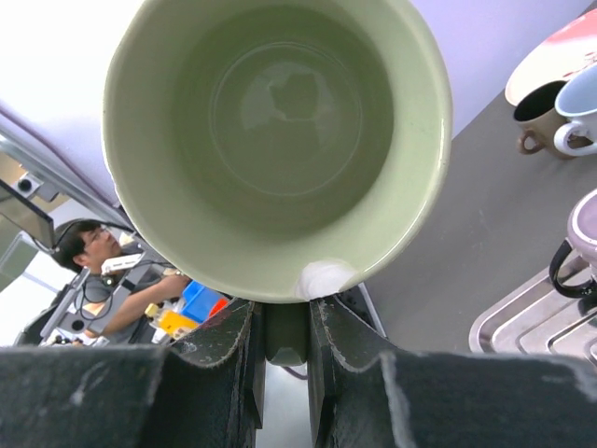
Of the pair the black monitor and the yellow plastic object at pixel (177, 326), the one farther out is the yellow plastic object.
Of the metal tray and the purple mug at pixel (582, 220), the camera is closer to the purple mug.
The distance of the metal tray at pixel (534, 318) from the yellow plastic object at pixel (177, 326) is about 0.813 m.
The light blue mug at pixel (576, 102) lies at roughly 0.405 m from the camera.
